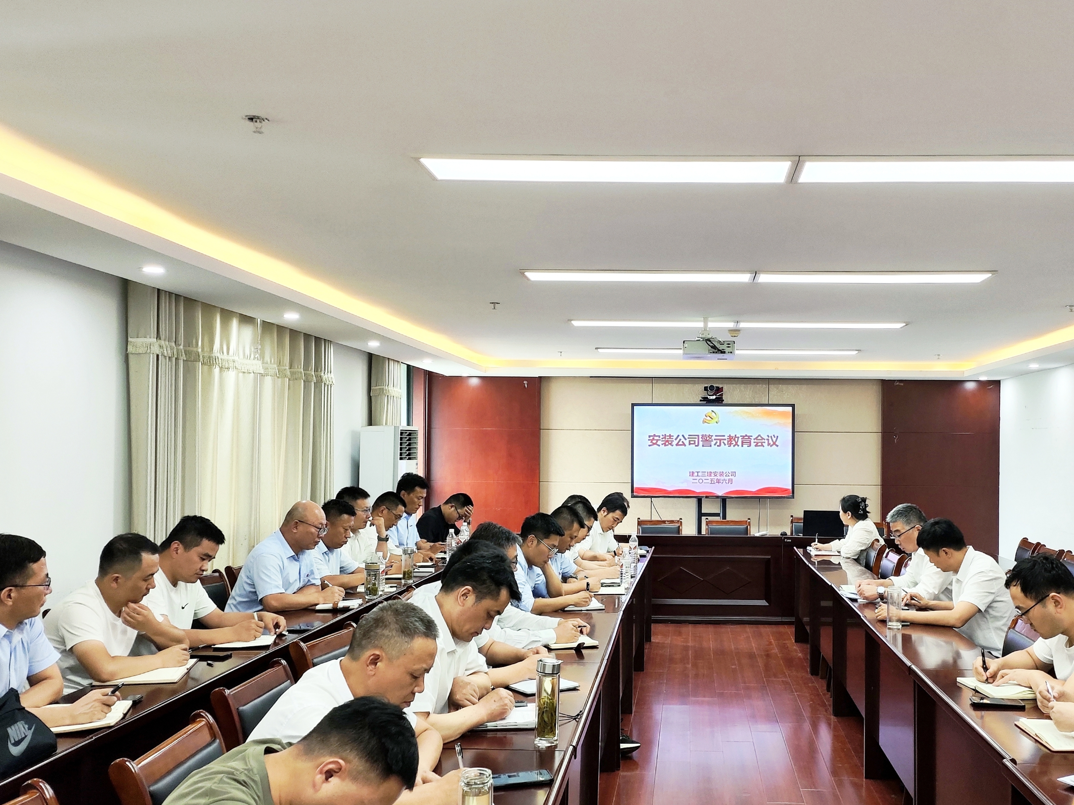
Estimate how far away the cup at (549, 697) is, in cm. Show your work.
Opposite edges: (548, 656), (545, 748)
True size ~ 25.2 cm
Apparent size = sqrt((548 - 545)**2 + (748 - 656)**2) = 92 px
Focal length ~ 980 px
Depth = focal length * true size / apparent size = 980 * 25.2 / 92 = 268.4 cm
